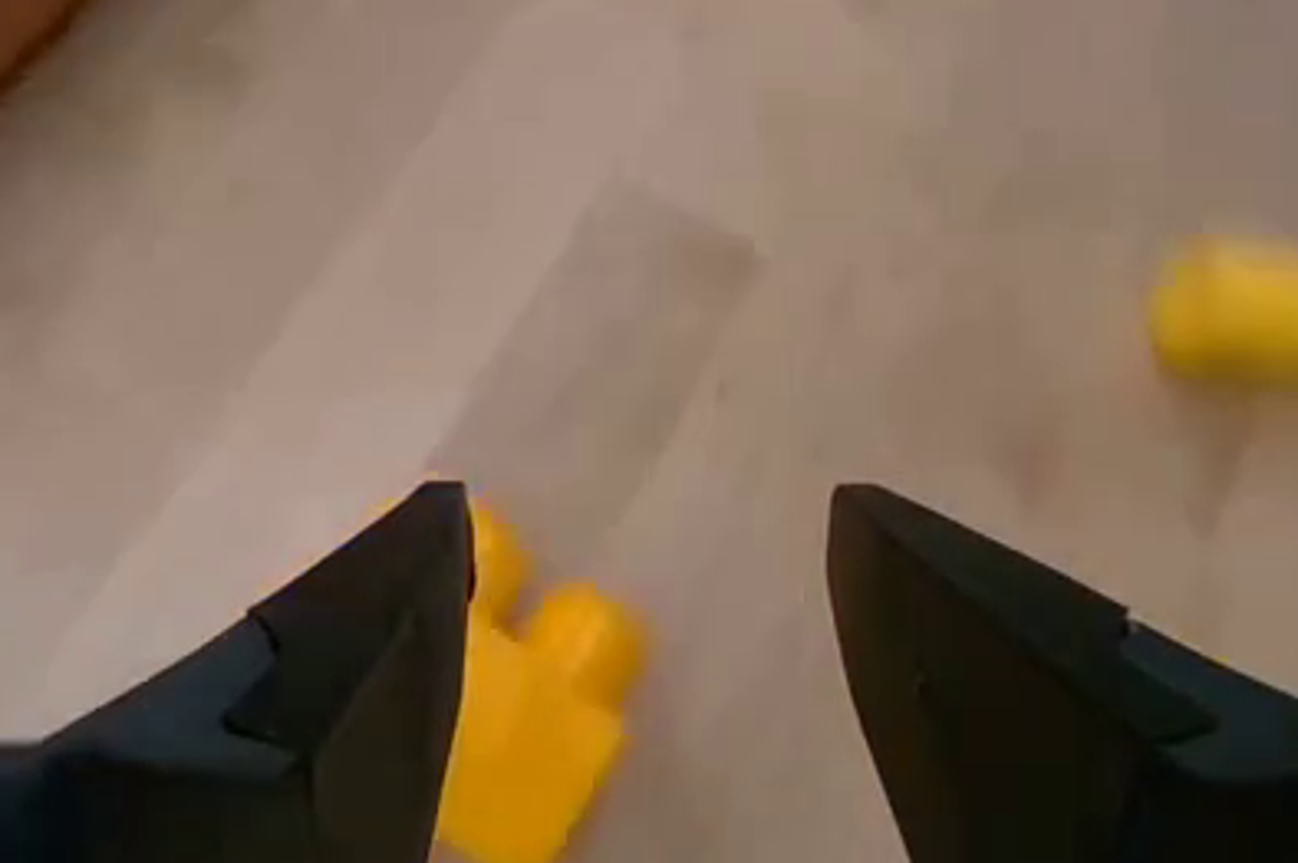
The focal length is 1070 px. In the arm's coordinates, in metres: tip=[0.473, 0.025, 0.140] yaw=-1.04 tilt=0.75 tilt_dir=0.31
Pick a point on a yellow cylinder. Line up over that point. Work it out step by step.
Yellow cylinder: pixel (1273, 314)
Spot straight below the gripper: (500, 661)
Offset right in the image ≈ 0.196 m
Offset up in the image ≈ 0.088 m
Image right, in the arm's axes = (cos(yaw), sin(yaw)) = (cos(-1.04), sin(-1.04)) = (0.506, -0.862)
Image up, in the arm's axes = (-sin(yaw), cos(yaw)) = (0.862, 0.506)
Move = offset right × image right + offset up × image up = 0.196 × (0.506, -0.862) + 0.088 × (0.862, 0.506) = (0.175, -0.124) m
Target = tip + move = (0.473, 0.025) + (0.175, -0.124) = (0.648, -0.099) m
Length of the move = √(0.175² + (-0.124)²) = 0.214 m
Lined up before moving (within 0.02 m)? 0.214 ≥ 0.02, so no
